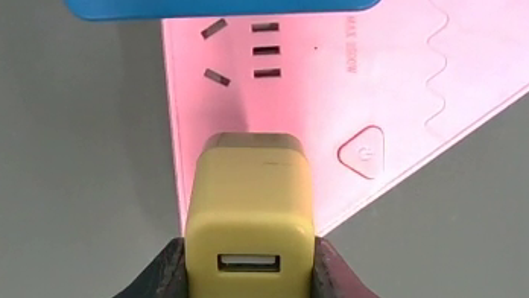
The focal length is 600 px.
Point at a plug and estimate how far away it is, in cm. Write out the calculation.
Pixel: (250, 236)
Opposite edges: (186, 252), (313, 252)
Apparent size = 313 − 186 = 127 px
Physical size ≈ 2.6 cm
Distance = focal length × physical size / apparent size = 600 × 2.6 / 127 = 12.3 cm
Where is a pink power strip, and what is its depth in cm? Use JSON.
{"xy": [382, 85], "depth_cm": 16.4}
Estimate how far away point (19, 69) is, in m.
0.187
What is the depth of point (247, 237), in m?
0.119
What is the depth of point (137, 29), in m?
0.190
